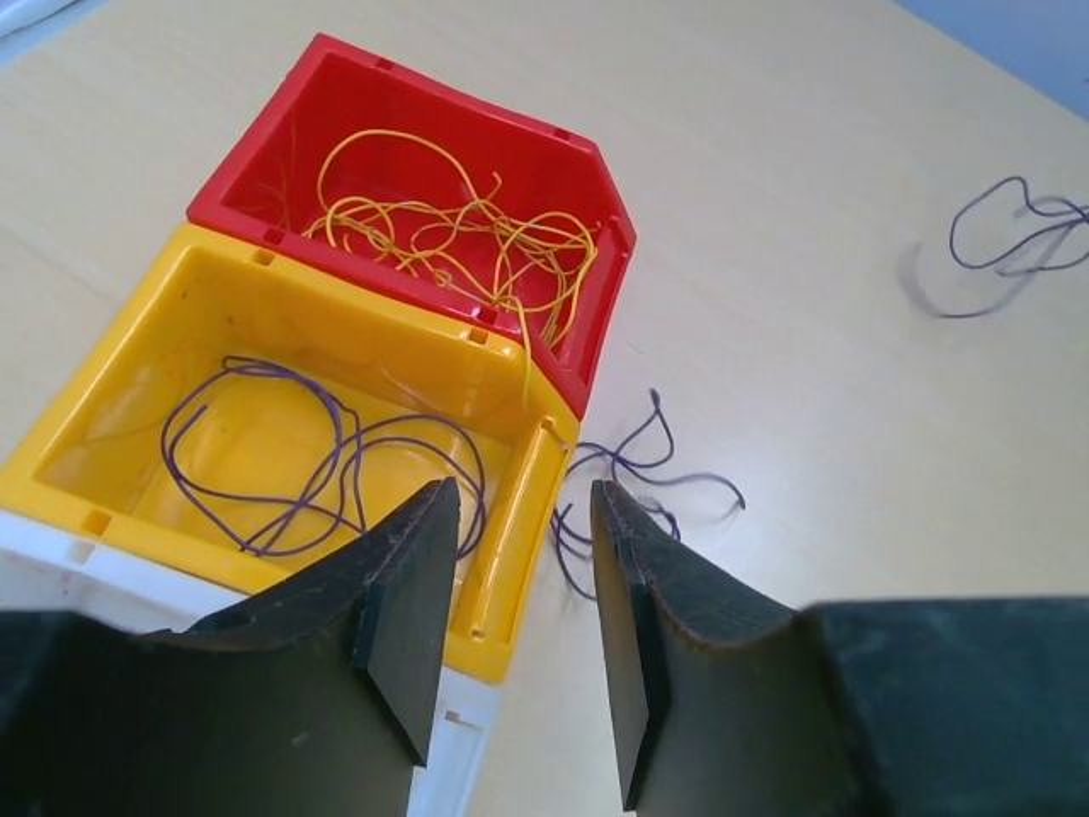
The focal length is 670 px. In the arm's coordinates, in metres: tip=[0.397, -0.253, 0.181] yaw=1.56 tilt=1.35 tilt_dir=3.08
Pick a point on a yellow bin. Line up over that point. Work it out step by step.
Yellow bin: at (216, 297)
Where the gripper would land: (472, 594)
Error right in the image ≈ -0.109 m
Error up in the image ≈ 0.111 m
Image right, in the arm's axes = (cos(yaw), sin(yaw)) = (cos(1.56), sin(1.56)) = (0.011, 1.000)
Image up, in the arm's axes = (-sin(yaw), cos(yaw)) = (-1.000, 0.011)
Move = error right × image right + error up × image up = -0.109 × (0.011, 1.000) + 0.111 × (-1.000, 0.011) = (-0.112, -0.108) m
Target = tip + move = (0.397, -0.253) + (-0.112, -0.108) = (0.285, -0.361) m
Length of the move = √((-0.112)² + (-0.108)²) = 0.156 m
Lined up before moving (within 0.02 m)? 0.156 ≥ 0.02, so no
